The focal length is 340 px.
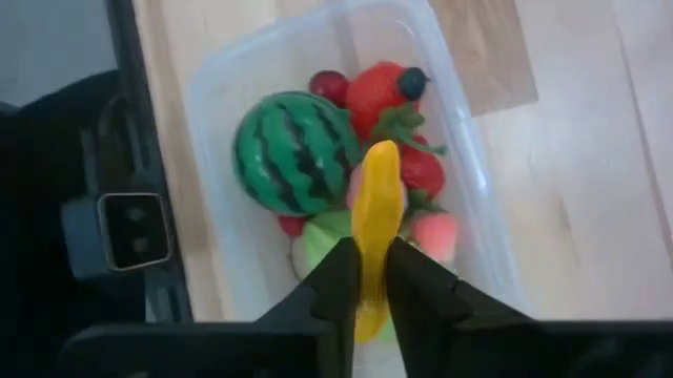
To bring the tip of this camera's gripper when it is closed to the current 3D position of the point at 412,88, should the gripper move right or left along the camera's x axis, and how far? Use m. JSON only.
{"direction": "right", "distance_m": 0.022}

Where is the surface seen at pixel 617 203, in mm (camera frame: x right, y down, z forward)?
(143, 6, 173)

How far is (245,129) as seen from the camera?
14.9cm

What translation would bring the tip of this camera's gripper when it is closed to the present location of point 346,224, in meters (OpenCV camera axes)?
(-0.006, -0.002, 0.060)

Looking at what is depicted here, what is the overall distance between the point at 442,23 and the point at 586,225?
0.133 meters

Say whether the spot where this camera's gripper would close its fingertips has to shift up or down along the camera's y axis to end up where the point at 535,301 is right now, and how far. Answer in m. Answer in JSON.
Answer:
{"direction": "down", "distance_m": 0.040}

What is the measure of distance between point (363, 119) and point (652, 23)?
15.4 cm

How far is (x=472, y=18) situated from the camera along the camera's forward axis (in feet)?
0.615

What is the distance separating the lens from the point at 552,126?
17.9 centimetres

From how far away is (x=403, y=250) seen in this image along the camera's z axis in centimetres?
9.3

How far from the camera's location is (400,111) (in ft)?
0.528

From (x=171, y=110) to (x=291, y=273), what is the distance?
0.134 m

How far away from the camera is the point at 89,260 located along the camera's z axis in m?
0.175

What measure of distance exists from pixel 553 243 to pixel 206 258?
204 millimetres

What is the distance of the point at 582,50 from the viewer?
17.7 cm

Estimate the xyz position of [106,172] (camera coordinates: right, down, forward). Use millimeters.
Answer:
(-131, -11, 193)

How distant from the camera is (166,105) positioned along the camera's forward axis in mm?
228

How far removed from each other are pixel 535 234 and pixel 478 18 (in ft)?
0.400

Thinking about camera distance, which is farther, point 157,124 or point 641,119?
point 157,124

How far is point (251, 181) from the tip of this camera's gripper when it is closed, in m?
0.068

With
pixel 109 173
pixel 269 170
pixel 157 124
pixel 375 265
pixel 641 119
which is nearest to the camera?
pixel 375 265

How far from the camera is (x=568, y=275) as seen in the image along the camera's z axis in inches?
6.99

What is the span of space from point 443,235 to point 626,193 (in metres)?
0.099

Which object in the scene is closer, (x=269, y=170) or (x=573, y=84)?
(x=269, y=170)

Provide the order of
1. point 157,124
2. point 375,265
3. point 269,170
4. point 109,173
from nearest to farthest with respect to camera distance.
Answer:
point 375,265
point 269,170
point 109,173
point 157,124

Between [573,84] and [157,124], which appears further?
[157,124]

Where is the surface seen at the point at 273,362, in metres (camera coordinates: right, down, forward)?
(-0.007, 0.018, 0.036)
